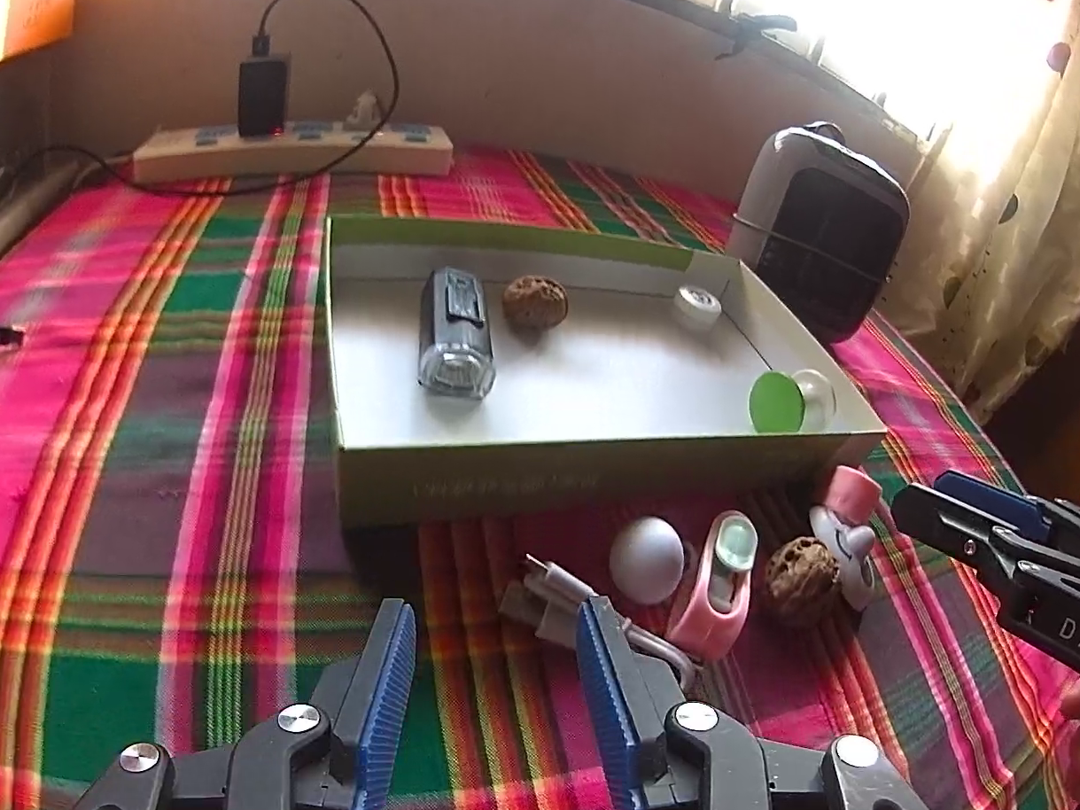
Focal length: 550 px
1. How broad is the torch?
around 28 mm
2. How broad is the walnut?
around 30 mm
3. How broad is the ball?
around 23 mm
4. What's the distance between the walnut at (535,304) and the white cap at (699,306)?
around 101 mm
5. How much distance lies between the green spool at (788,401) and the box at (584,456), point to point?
around 124 mm
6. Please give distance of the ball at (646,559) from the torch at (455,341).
around 104 mm
